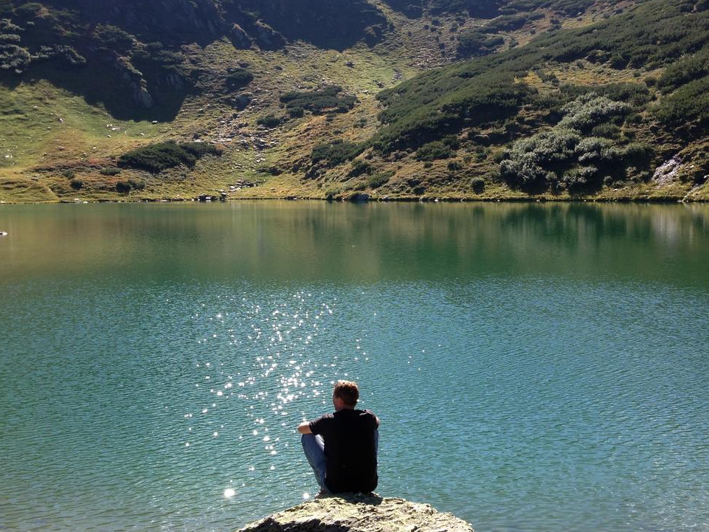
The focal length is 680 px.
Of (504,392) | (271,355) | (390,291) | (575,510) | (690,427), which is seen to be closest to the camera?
(575,510)

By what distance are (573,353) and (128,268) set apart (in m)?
35.2

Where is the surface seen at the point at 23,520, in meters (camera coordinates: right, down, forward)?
(-6.88, 5.28, 14.39)

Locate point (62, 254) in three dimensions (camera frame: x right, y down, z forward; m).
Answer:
(-25.43, -1.04, 59.59)

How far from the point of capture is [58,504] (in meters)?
15.2

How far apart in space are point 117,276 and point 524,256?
102 ft

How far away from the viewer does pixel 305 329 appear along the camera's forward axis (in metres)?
32.3

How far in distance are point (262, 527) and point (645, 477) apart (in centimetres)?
1064

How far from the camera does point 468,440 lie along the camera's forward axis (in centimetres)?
1876

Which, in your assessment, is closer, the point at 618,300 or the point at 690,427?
the point at 690,427

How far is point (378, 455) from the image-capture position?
1775cm

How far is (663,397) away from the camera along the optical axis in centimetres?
2185

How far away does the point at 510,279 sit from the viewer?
44.9 m

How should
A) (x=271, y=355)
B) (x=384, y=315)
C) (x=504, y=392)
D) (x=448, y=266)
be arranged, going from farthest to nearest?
(x=448, y=266) > (x=384, y=315) > (x=271, y=355) > (x=504, y=392)

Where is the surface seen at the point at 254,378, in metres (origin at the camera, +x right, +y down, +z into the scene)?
(-3.62, 4.04, 24.70)

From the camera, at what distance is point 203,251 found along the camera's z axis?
201 ft

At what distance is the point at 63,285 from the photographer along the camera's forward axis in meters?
44.3

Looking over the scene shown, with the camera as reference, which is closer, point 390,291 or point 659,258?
point 390,291

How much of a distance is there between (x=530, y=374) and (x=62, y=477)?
619 inches

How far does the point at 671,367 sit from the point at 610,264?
2548 cm

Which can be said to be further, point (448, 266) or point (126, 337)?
point (448, 266)

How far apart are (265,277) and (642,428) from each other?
32060 mm

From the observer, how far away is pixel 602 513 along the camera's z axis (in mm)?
14458
